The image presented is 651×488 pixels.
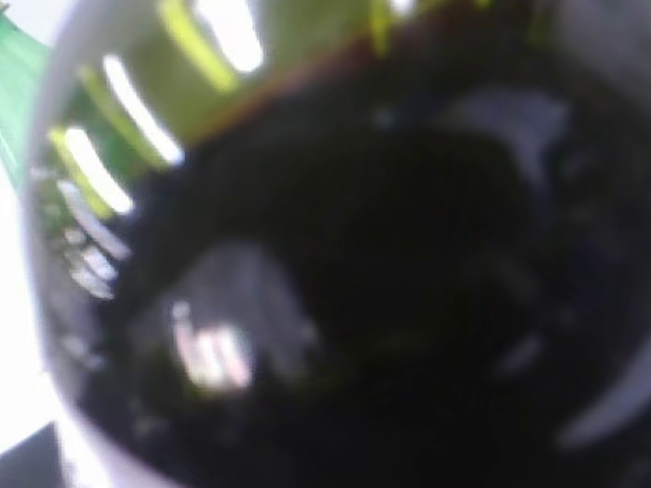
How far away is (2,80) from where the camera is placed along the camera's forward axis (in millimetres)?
233

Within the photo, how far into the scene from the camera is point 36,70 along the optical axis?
23.9 cm

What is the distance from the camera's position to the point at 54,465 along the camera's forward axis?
3.08 inches

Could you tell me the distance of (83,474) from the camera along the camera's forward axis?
0.077 m

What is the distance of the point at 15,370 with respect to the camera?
1.669 ft

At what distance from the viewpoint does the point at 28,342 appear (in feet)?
1.635

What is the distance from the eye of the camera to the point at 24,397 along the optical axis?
507 millimetres

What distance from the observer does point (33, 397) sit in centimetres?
49.9
